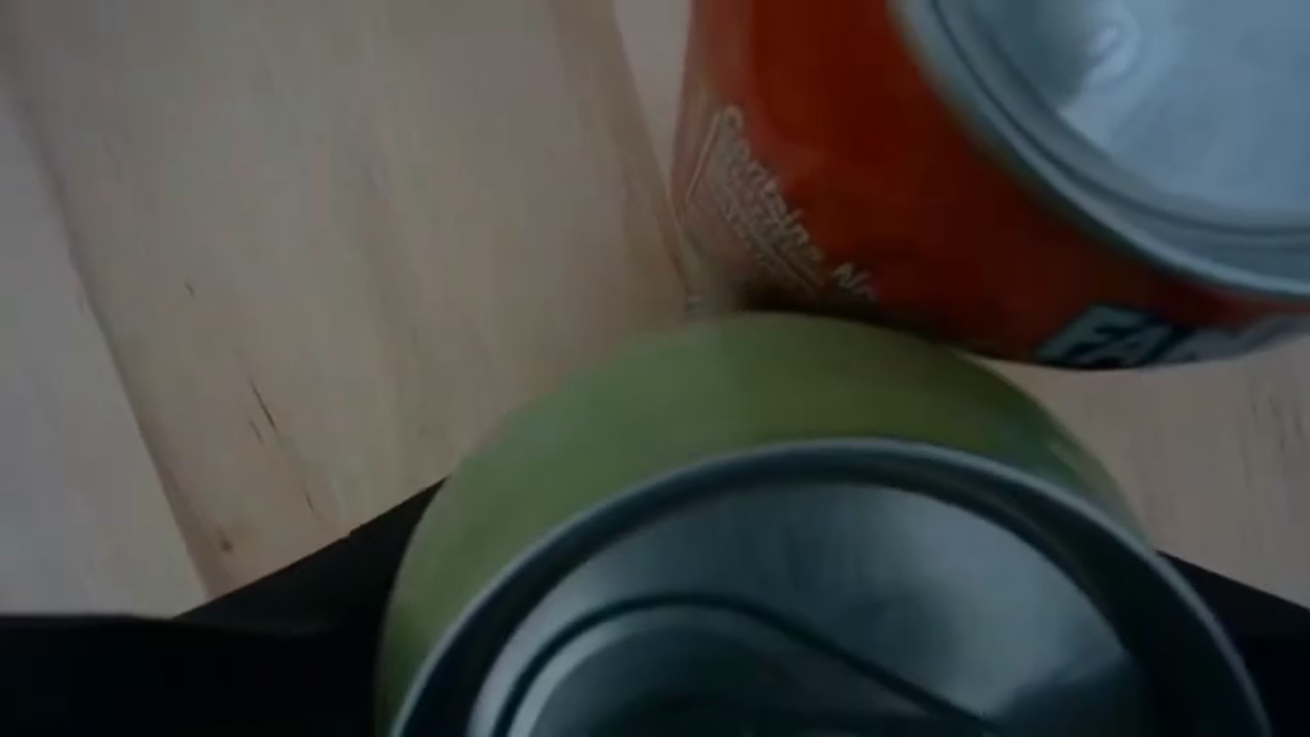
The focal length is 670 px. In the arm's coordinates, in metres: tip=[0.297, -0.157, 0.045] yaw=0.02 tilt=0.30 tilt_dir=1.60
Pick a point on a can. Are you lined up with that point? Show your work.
Can: at (997, 175)
Going straight down, the gripper lands at: (720, 490)
Offset right in the picture ≈ 0.010 m
Offset up in the picture ≈ 0.034 m
Picture right, in the arm's axes = (cos(yaw), sin(yaw)) = (cos(0.02), sin(0.02)) = (1.000, 0.020)
Picture up, in the arm's axes = (-sin(yaw), cos(yaw)) = (-0.020, 1.000)
Move = offset right × picture right + offset up × picture up = 0.010 × (1.000, 0.020) + 0.034 × (-0.020, 1.000) = (0.009, 0.034) m
New position = tip + move = (0.297, -0.157) + (0.009, 0.034) = (0.306, -0.123) m
Length of the move = √(0.009² + 0.034²) = 0.035 m
Lined up (within 0.02 m)? 0.035 ≥ 0.02, so no
